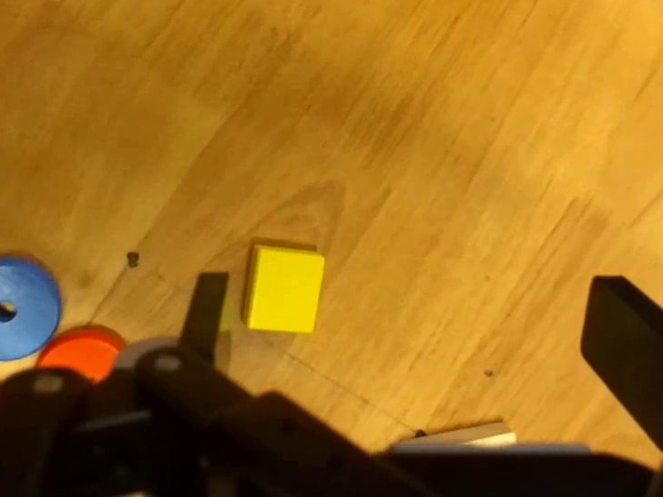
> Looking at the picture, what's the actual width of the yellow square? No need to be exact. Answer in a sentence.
The real-world width of the yellow square is close to 3 centimetres.
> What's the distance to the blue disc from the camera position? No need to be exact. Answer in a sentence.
The blue disc has a depth from the camera of 24 centimetres.
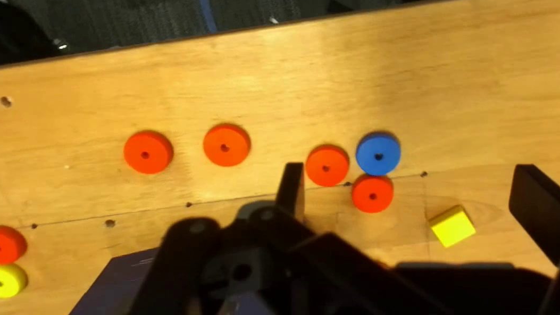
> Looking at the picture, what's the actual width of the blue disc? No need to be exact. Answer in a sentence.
The real-world width of the blue disc is close to 4 centimetres.
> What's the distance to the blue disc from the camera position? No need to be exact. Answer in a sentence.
The blue disc has a depth from the camera of 33 centimetres.
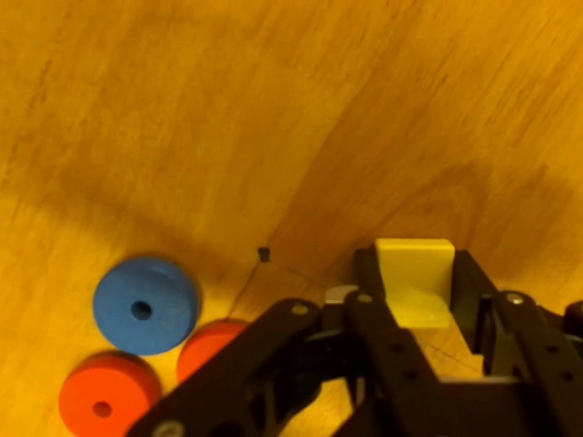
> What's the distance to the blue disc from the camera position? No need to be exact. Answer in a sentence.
The blue disc has a depth from the camera of 17 centimetres.
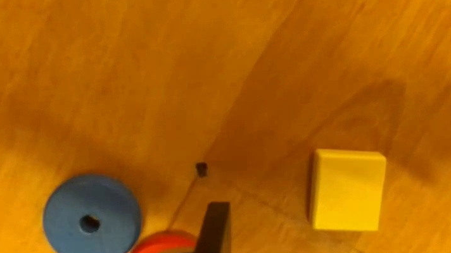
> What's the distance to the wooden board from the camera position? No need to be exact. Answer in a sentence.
The wooden board has a depth from the camera of 18 centimetres.
